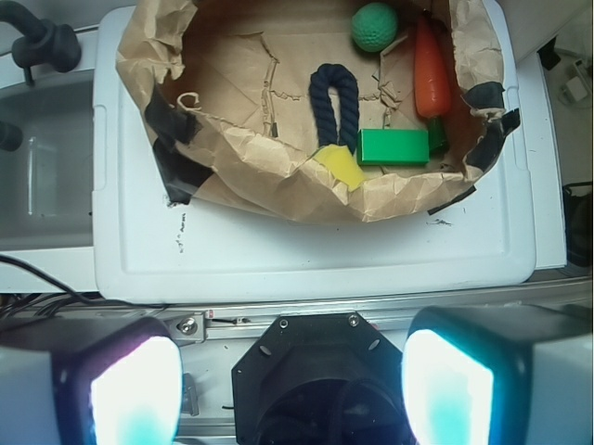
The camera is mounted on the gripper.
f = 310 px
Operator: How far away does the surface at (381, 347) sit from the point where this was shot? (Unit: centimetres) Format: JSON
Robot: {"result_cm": 25.4}
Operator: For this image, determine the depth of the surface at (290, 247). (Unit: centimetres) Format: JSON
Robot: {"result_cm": 28.0}
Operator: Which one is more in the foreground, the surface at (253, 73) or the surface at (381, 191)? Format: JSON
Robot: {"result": "surface at (381, 191)"}
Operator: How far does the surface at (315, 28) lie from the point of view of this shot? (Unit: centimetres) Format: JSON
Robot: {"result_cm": 29.3}
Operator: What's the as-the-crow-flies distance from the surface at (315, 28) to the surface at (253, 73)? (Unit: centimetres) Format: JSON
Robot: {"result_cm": 7.7}
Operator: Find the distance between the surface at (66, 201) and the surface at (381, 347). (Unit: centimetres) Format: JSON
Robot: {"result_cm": 32.5}
